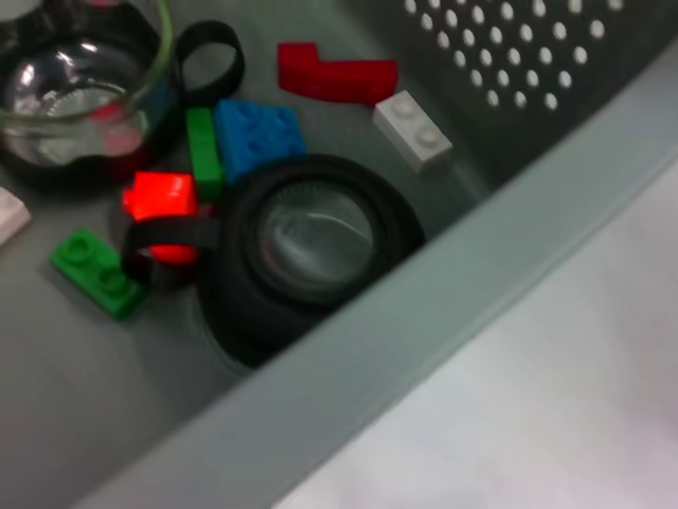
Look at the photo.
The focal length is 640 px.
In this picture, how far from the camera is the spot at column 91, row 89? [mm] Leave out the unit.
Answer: 256
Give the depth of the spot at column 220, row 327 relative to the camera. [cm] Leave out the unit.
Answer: 19.6
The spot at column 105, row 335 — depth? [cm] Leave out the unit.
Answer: 22.4
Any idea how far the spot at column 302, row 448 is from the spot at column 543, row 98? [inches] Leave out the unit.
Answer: 7.5
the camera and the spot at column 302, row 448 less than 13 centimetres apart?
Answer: yep
